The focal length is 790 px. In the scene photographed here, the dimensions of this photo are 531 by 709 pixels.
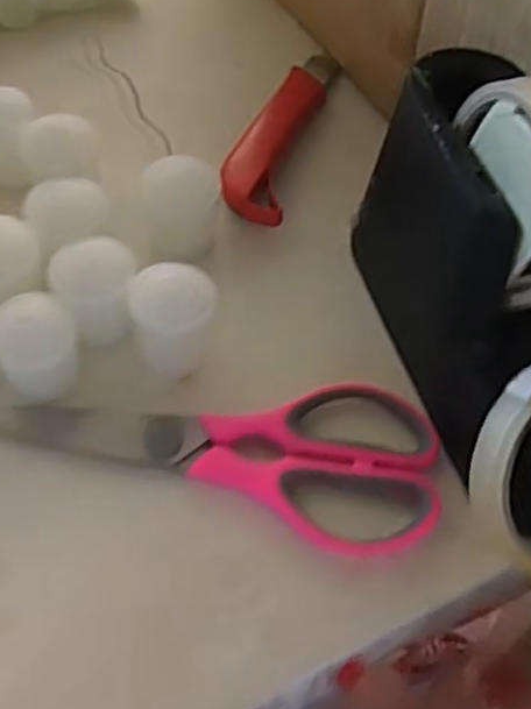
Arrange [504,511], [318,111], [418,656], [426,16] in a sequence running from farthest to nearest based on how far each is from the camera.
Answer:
[418,656] > [318,111] > [426,16] > [504,511]

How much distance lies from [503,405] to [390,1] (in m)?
0.228

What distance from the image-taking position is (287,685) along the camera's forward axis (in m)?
0.300

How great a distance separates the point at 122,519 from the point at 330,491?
8.9 cm

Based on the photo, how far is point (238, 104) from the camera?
0.473m

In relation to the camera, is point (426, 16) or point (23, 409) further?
point (426, 16)

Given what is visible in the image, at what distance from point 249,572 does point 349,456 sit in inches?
2.64

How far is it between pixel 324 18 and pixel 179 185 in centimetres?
18.4

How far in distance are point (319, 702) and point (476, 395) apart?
5.60 inches

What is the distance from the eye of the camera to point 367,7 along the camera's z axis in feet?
1.437

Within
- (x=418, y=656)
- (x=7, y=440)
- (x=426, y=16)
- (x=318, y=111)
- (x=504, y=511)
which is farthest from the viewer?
(x=418, y=656)

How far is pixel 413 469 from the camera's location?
0.339 metres

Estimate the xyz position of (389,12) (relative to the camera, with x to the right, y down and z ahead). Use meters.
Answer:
(0.063, -0.177, 0.421)

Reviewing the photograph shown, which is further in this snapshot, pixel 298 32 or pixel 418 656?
pixel 418 656

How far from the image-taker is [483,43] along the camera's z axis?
0.366 metres

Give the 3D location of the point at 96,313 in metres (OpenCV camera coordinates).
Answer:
(-0.074, -0.018, 0.342)

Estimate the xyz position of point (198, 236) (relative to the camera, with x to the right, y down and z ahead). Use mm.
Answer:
(-33, -58, 393)

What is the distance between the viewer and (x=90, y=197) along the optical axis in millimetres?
373

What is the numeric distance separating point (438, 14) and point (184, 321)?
192 millimetres

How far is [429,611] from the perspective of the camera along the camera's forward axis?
1.051ft

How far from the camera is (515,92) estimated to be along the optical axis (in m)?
0.296

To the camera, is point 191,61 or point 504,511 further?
point 191,61

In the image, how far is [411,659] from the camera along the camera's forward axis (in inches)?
22.93
